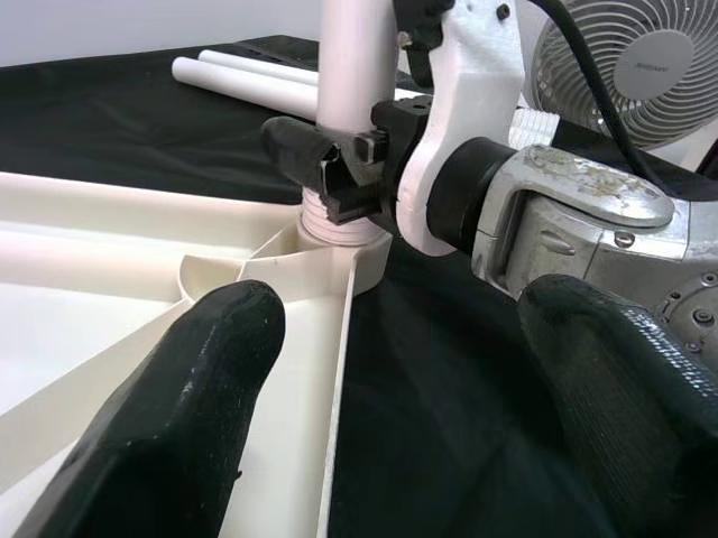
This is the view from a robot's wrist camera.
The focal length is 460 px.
The point at (232, 152) — depth?
A: 40.7 centimeters B: 20.0 centimeters
-> A
distance camera the point at (415, 45)
A: 17.6 centimeters B: 29.1 centimeters
-> A
Which is the more faraway one, the point at (688, 228) or the point at (36, 195)?
A: the point at (688, 228) B: the point at (36, 195)
-> B
please estimate depth for the point at (315, 274)
A: 71.9 centimeters B: 26.0 centimeters C: 43.2 centimeters
-> B
What's the depth to the point at (675, 365)?
A: 3.0 centimeters B: 1.4 centimeters C: 0.7 centimeters D: 6.3 centimeters
-> D
What's the distance from my viewpoint to the point at (10, 346)?
A: 32.7 centimeters B: 22.0 centimeters
-> B
